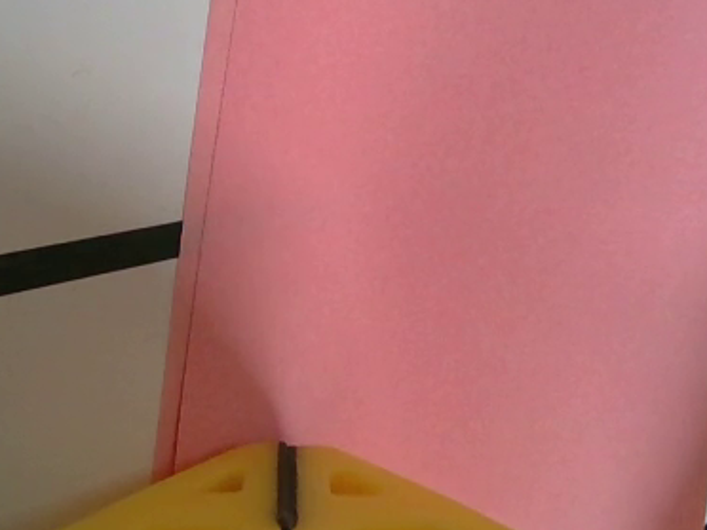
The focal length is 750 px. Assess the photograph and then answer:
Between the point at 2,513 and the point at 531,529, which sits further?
the point at 531,529

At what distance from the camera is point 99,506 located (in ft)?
0.263

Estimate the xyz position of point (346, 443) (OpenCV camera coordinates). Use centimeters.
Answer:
(-0.1, 2.4, 10.4)

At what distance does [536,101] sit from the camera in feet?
0.377

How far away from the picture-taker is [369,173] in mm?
97

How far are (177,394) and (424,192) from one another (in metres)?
0.043

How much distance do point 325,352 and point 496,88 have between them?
0.148 ft

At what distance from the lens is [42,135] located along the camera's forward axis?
6.8 centimetres

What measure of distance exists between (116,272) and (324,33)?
37 millimetres

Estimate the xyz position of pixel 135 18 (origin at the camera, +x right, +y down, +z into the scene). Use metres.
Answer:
(-0.022, -0.025, 0.072)

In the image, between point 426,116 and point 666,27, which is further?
point 666,27

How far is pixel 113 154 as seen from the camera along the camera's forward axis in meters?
0.073

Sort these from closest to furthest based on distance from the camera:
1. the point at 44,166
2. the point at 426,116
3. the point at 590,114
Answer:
1. the point at 44,166
2. the point at 426,116
3. the point at 590,114

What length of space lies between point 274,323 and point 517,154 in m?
0.048

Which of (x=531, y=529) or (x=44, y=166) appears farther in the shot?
(x=531, y=529)

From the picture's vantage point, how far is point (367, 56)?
0.093 m

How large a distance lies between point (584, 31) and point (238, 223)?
67 mm

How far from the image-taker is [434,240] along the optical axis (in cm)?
10.7

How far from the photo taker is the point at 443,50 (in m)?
0.101

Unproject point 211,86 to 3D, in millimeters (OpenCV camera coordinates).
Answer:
(-15, -19, 79)

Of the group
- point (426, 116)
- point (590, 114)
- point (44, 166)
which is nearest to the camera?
point (44, 166)

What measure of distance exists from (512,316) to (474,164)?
0.028m

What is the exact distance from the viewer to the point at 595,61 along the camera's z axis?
0.398ft
